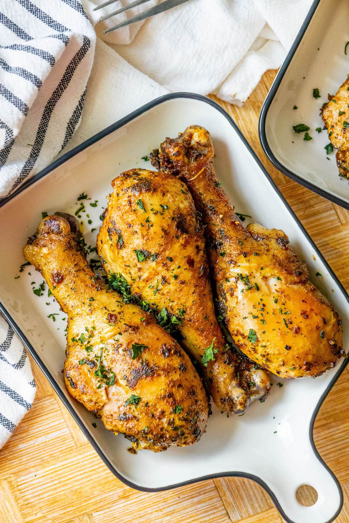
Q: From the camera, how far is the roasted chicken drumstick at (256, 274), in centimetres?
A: Around 28.4 cm.
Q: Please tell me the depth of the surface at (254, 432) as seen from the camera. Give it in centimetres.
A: Around 31.7 cm.
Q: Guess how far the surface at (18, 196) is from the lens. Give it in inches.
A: Around 12.0 in.
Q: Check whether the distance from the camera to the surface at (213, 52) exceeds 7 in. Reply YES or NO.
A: YES.
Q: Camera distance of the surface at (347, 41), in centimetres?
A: Around 33.0 cm.
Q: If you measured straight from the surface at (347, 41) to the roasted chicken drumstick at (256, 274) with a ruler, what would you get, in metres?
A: Around 0.144 m.
